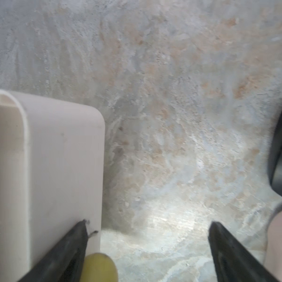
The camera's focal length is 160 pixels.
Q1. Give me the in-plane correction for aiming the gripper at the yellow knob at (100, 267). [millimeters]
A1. 30 left, 13 down

